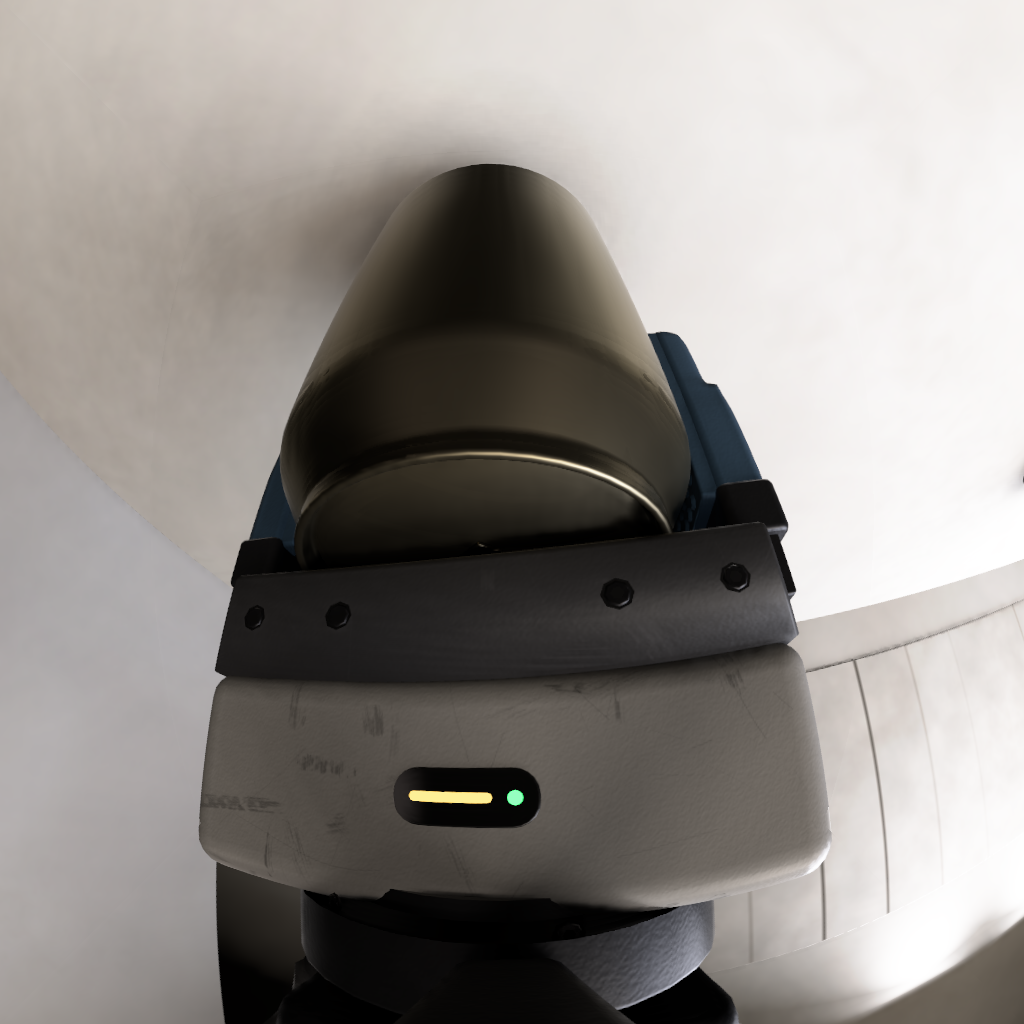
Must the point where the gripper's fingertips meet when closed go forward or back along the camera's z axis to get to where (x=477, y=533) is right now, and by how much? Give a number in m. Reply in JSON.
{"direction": "back", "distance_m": 0.055}

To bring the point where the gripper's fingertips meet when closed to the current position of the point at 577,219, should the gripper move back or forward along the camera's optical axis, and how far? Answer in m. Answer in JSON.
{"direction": "back", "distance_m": 0.028}

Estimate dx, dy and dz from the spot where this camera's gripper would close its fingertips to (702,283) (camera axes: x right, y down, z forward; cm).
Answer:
(8.8, -7.1, 4.7)

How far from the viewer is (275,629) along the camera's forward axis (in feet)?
0.226

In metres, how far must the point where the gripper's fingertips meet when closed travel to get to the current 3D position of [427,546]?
0.064

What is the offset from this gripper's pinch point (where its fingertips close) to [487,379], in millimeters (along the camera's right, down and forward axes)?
(1, 14, -72)

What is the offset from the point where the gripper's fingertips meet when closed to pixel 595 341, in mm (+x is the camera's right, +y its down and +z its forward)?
(15, 7, -68)

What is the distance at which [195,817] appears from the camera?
34.5cm

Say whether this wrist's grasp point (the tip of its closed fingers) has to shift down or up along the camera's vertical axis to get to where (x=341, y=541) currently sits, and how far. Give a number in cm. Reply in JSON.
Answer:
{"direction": "down", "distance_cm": 3.5}

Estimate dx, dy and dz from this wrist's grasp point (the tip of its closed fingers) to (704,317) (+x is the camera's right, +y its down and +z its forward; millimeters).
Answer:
(94, -61, 62)

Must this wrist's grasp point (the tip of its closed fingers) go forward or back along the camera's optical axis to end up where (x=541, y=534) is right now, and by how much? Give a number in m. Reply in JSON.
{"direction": "back", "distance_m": 0.055}

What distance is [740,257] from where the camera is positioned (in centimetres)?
16.2

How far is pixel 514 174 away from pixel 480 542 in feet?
0.348

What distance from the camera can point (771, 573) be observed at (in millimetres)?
60

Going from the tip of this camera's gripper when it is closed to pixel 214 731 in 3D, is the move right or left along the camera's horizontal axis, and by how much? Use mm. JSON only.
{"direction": "left", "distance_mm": 45}

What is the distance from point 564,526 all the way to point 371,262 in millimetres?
70

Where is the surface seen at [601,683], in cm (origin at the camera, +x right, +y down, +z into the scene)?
(1.2, 2.2, 5.6)

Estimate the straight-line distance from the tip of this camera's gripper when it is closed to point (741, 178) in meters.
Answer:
0.138

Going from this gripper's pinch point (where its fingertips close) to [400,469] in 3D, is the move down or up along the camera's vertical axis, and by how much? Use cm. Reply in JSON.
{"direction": "down", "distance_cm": 2.5}

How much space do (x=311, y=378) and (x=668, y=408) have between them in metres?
0.056
